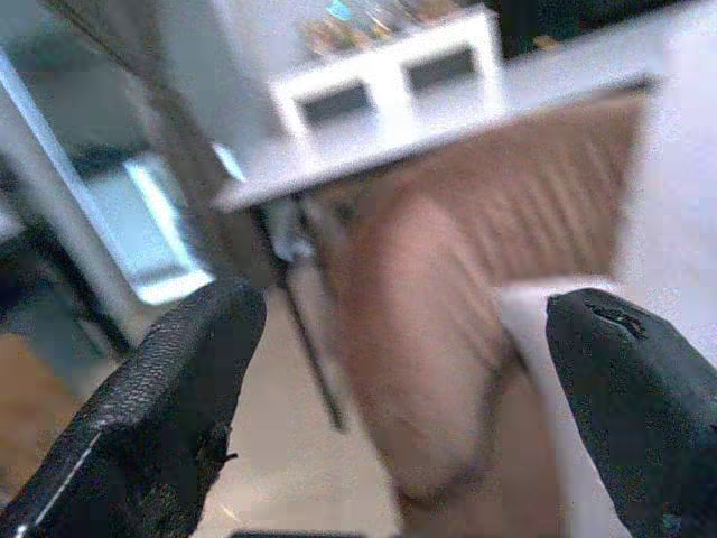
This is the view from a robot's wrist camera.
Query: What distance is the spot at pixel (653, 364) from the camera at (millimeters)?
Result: 68 mm.
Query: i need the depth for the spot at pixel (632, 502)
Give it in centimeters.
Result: 7.4 cm.
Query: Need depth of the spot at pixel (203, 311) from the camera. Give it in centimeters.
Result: 7.6 cm.
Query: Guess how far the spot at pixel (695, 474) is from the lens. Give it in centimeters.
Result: 6.7 cm.
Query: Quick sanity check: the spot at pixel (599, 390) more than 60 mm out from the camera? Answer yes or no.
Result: Yes.
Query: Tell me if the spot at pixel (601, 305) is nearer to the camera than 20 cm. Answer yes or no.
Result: Yes.
